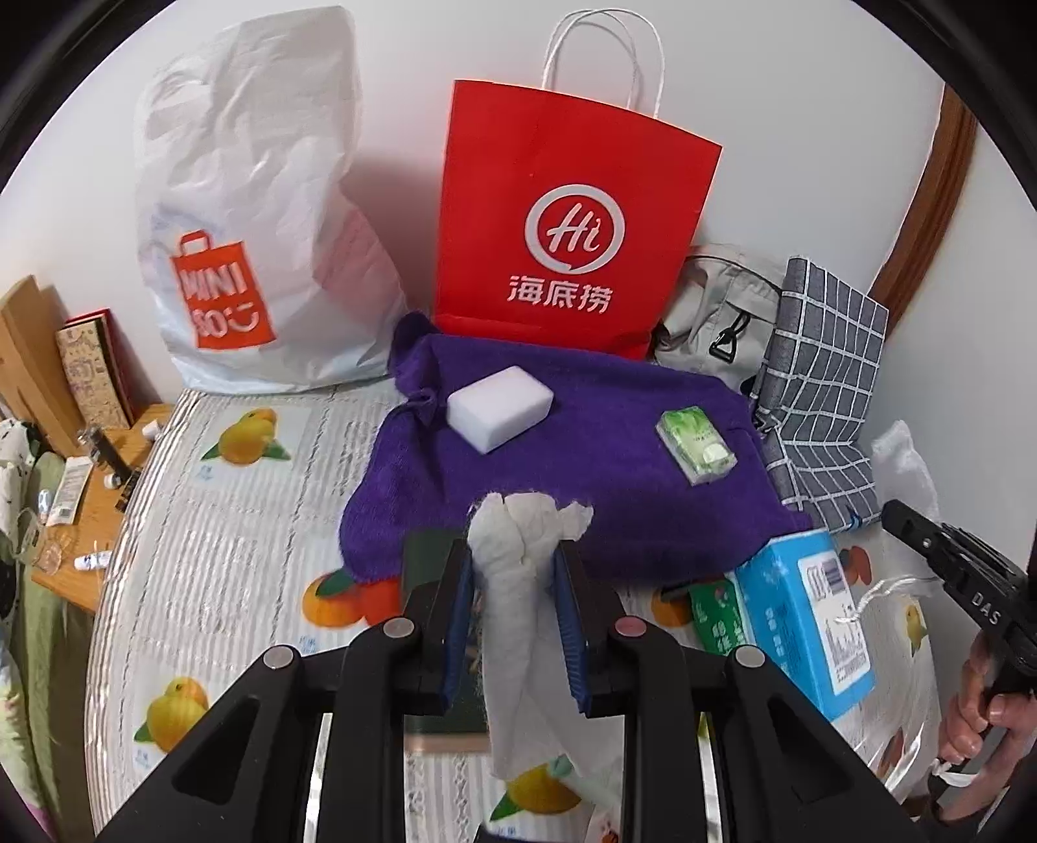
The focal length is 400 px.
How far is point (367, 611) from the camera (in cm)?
23.4
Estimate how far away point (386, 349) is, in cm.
34.8
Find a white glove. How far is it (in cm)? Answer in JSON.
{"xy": [518, 583], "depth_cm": 10.8}
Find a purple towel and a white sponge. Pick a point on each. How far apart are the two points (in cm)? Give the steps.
Purple towel: at (617, 468), depth ≈ 34.2 cm
White sponge: at (499, 408), depth ≈ 31.7 cm
Difference across the image ≈ 11.4 cm
Depth difference = 34.2 - 31.7 = 2.5 cm
Straight-line distance = sqrt(difference across the image^2 + depth difference^2) = sqrt(11.4^2 + 2.5^2) = 11.7 cm
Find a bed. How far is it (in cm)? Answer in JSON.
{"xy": [215, 519], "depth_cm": 24.4}
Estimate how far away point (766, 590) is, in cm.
25.2
